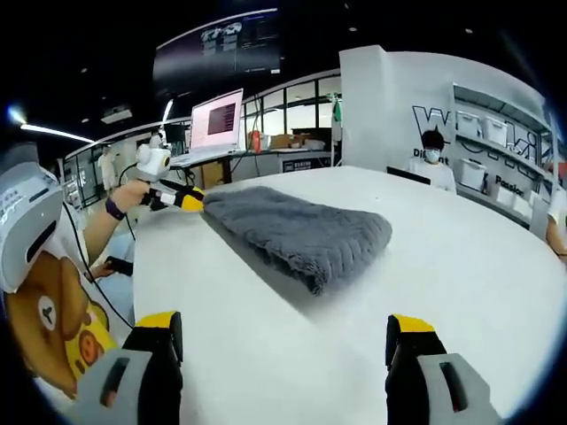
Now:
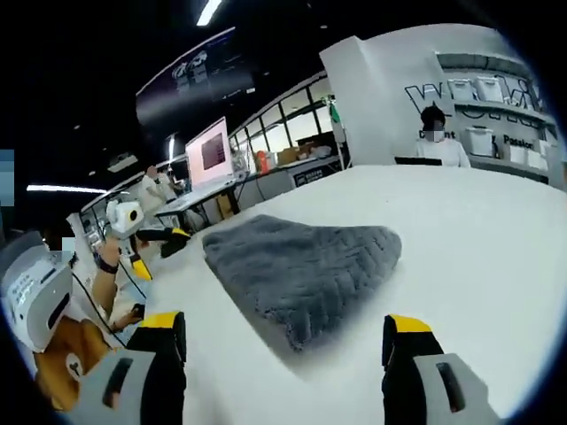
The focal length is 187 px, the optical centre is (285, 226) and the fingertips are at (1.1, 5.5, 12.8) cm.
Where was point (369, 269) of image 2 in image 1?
[371, 240]
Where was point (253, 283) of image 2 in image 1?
[273, 235]
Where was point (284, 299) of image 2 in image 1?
[308, 248]
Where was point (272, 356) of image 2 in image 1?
[279, 299]
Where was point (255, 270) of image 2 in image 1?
[270, 227]
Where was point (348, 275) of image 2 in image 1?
[356, 241]
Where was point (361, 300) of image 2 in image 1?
[363, 264]
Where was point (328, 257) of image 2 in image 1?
[334, 227]
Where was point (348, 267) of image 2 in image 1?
[354, 236]
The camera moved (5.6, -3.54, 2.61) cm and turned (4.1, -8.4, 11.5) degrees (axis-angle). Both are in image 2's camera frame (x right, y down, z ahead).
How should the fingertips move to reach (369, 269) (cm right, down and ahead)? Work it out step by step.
Same point in image 1: (371, 240)
Lens distortion: small
Without the rotation = (371, 240) rotated by (-4.1, 8.4, -11.5) degrees = (410, 233)
Parallax in x = 410 - 369 = 41 px
Pixels from centre = 410 - 285 = 125 px
Depth = (focal length * move right - pixels from centre * move ahead) / parallax = (187 * 5.6 - 125 * 2.61) / 41 = (1047.2 - 326.25) / 41 = 720.95 / 41 = 17.6 cm
Right of the camera ~ 8.7 cm
Down from the camera ~ 4.4 cm
From the fingertips = (right, down, depth) - fingertips = (8.7, 4.4, 17.6) - (1.1, 5.5, 12.8) = (7.6, -1.1, 4.8) cm
Between the fingers? no
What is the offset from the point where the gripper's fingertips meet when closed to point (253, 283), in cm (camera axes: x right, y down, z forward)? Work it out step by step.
Same point in image 1: (273, 235)
Lens distortion: small
Without the rotation = (273, 235) rotated by (-4.1, 8.4, -11.5) degrees = (304, 248)
Parallax in x = 304 - 253 = 51 px
Pixels from centre = 304 - 285 = 19 px
Depth = (focal length * move right - pixels from centre * move ahead) / parallax = (187 * 5.6 - 19 * 2.61) / 51 = (1047.2 - 49.59) / 51 = 997.61 / 51 = 19.6 cm
Right of the camera ~ -3.5 cm
Down from the camera ~ 6.2 cm
From the fingertips = (right, down, depth) - fingertips = (-3.5, 6.2, 19.6) - (1.1, 5.5, 12.8) = (-4.6, 0.7, 6.8) cm
Between the fingers? no
